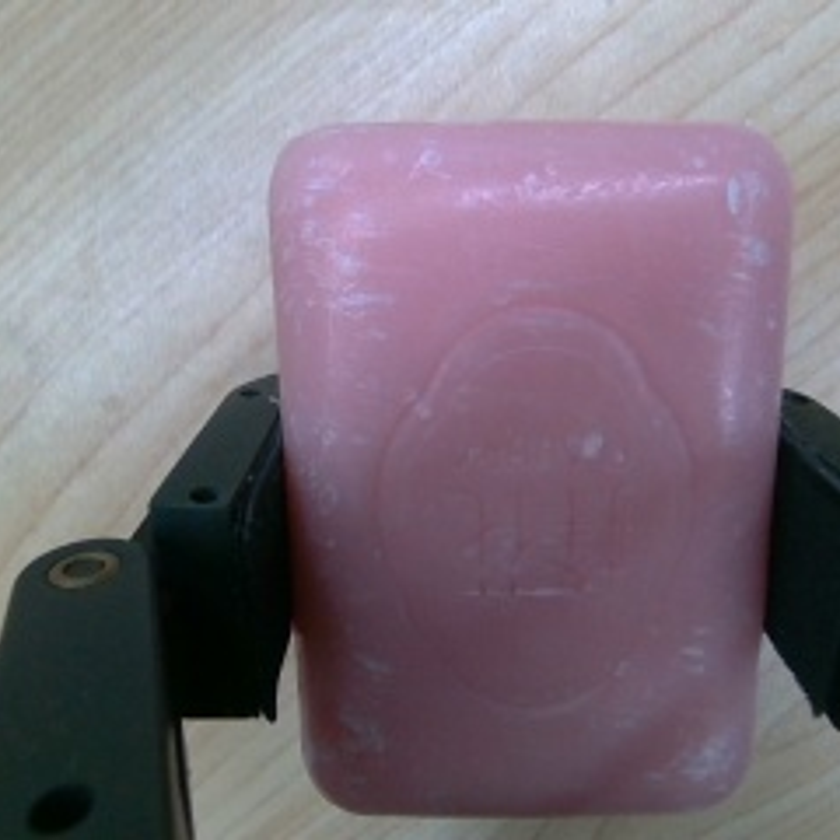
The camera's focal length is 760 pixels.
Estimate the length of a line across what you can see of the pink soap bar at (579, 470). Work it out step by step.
True size ≈ 4.6 cm
Opposite edges: (288, 470), (771, 470)
Size in the image = 771 − 288 = 483 px
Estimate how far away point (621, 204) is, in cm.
6.5
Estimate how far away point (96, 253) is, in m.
0.127
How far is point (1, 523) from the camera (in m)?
0.134
